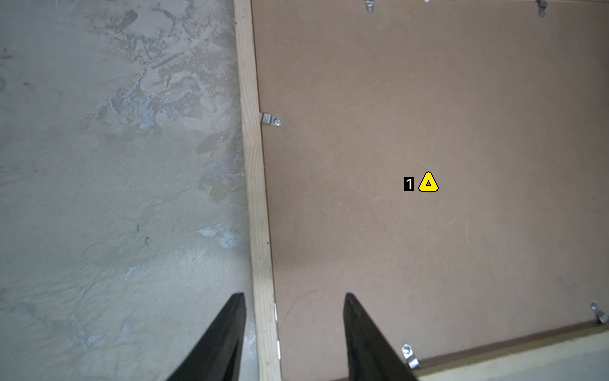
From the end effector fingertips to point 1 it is 0.17 m.
